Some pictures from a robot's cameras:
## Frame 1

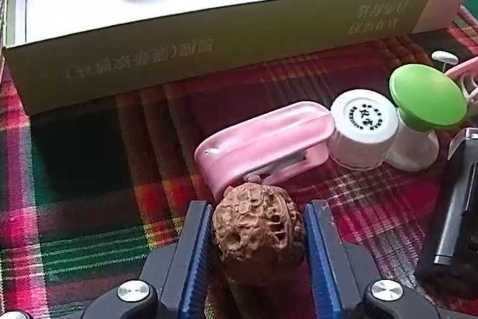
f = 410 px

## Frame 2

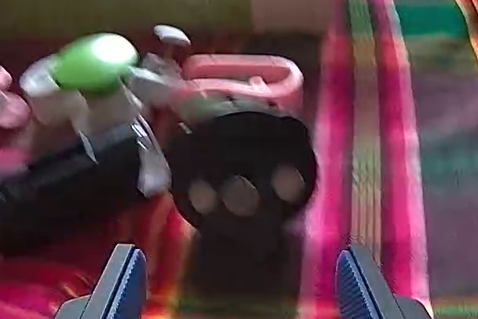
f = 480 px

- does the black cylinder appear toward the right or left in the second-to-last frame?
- Right.
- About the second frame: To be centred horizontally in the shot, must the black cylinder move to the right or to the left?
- Right.
